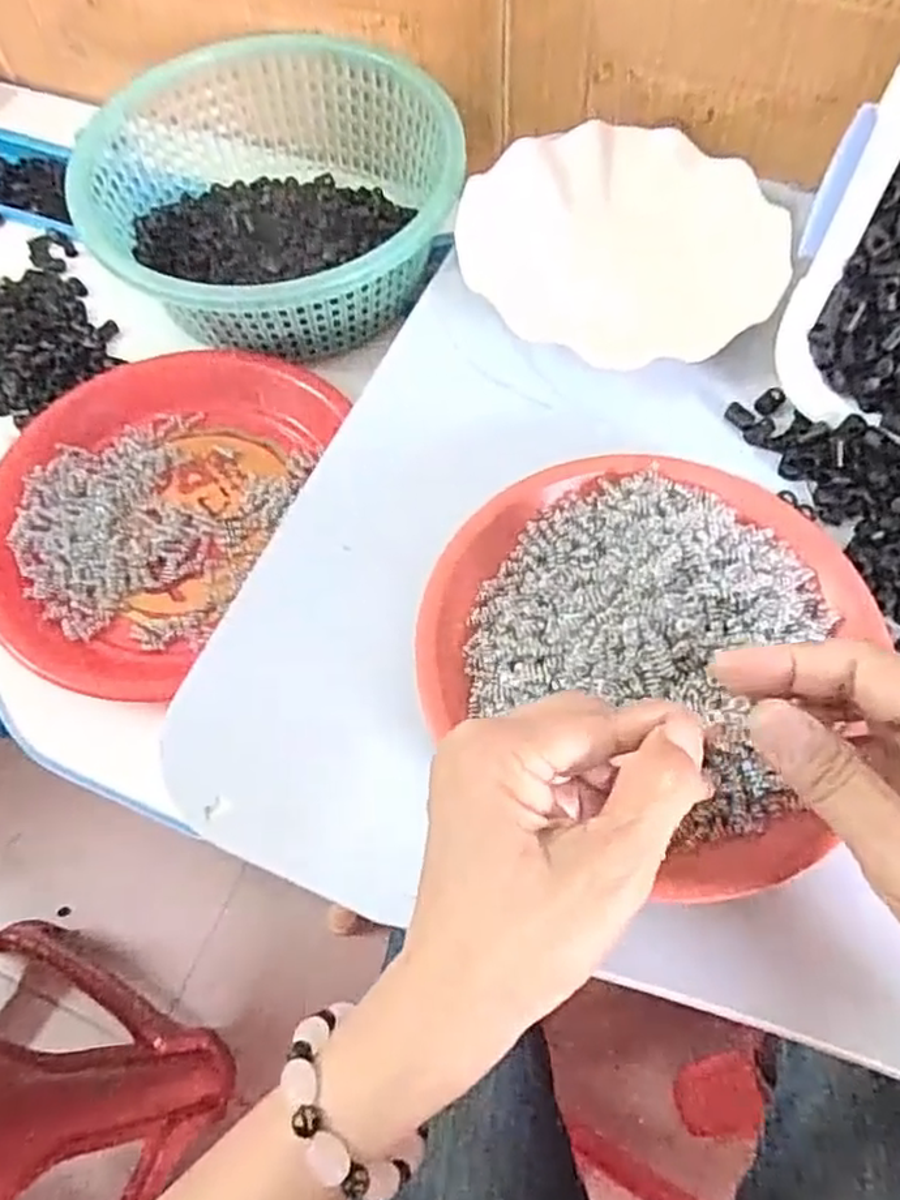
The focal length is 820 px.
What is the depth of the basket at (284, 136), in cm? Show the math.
Opposite edges: (65, 186), (463, 186)
Actual span ~ 26.5 cm
Apparent span = 463 - 65 = 398 px
Depth = focal length * actual span / apparent span = 820 * 26.5 / 398 = 54.6 cm
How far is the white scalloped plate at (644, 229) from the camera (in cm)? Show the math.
Opposite edges: (453, 239), (792, 239)
Actual span ~ 20.3 cm
Apparent span = 792 - 453 = 339 px
Depth = focal length * actual span / apparent span = 820 * 20.3 / 339 = 49.1 cm
